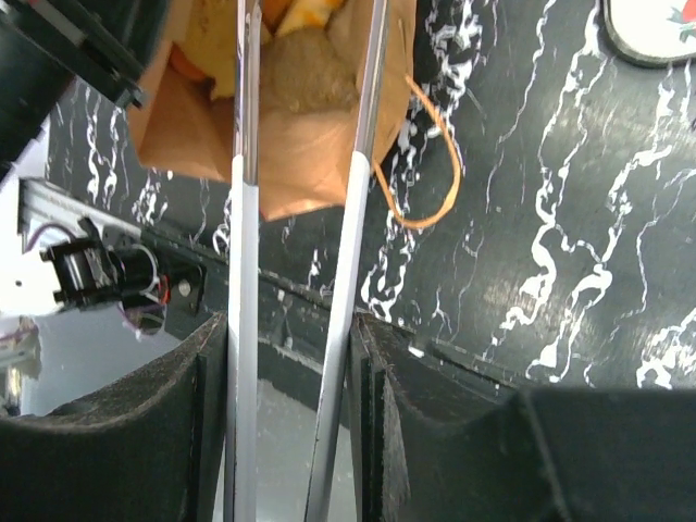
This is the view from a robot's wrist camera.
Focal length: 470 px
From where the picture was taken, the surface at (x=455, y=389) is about 8.8 cm away.
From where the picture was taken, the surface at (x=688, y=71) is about 35.0 cm away.
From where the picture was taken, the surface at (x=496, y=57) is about 40.6 cm away.
